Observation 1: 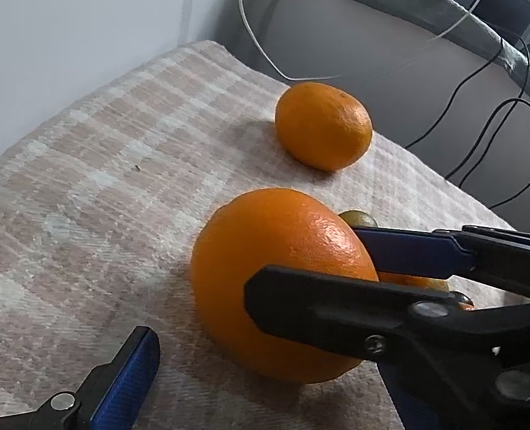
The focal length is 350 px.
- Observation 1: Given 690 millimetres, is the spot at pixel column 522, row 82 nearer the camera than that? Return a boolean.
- true
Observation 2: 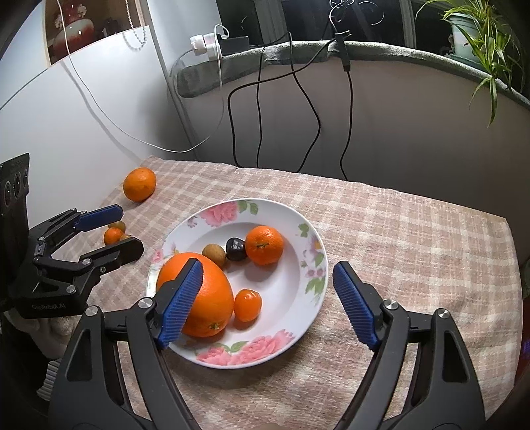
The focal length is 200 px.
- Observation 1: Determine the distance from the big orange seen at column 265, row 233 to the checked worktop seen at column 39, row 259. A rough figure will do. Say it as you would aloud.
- ninety-six millimetres
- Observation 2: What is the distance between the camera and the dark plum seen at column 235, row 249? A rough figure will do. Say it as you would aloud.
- one hundred ninety-nine millimetres
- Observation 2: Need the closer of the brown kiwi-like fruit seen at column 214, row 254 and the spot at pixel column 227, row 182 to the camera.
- the brown kiwi-like fruit seen at column 214, row 254
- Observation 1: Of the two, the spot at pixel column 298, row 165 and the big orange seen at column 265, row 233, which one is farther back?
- the spot at pixel column 298, row 165
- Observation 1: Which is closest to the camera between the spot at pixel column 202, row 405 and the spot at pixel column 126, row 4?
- the spot at pixel column 202, row 405
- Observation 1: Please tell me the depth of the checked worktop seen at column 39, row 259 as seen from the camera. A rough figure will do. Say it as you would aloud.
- one hundred twenty-one millimetres
